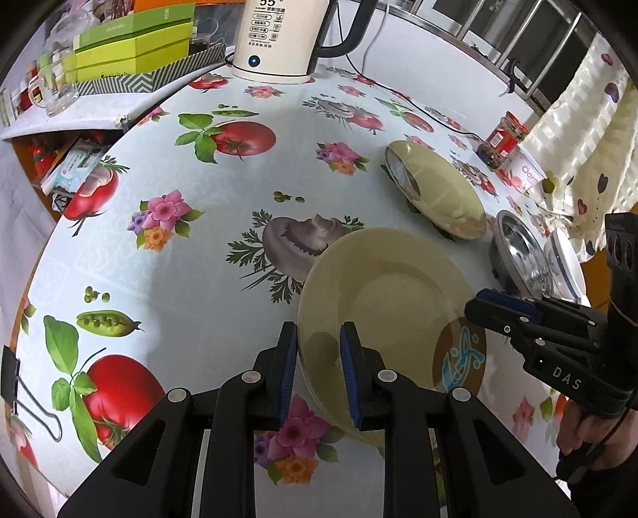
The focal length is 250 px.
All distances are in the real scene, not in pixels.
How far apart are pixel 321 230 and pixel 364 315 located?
7.5 cm

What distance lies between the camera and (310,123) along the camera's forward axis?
261 mm

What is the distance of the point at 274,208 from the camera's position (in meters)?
0.185

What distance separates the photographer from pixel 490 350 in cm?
18.1

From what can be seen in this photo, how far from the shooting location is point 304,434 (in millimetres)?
119

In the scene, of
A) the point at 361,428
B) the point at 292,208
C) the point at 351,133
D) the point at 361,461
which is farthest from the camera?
the point at 351,133

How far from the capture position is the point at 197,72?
0.307m

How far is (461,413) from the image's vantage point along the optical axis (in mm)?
55

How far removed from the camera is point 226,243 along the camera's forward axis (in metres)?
0.161

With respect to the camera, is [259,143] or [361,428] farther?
[259,143]

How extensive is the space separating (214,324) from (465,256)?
0.240 meters

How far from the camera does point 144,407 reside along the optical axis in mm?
98

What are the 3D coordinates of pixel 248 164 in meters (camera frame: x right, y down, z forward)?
(-0.062, -0.093, 0.201)

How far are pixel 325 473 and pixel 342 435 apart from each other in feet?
0.091

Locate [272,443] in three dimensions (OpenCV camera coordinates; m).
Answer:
(-0.025, 0.100, 0.112)

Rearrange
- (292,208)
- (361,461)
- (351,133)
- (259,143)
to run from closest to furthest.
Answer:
(361,461), (292,208), (259,143), (351,133)

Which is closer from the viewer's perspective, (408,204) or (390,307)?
(390,307)

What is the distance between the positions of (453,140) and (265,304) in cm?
50.3

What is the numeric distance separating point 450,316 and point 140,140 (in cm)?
33.5

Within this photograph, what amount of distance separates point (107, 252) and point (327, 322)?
0.536 ft

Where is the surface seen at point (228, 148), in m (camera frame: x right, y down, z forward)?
(-0.085, -0.114, 0.205)

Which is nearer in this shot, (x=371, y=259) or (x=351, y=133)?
(x=371, y=259)

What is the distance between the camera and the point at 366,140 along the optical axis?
0.900ft
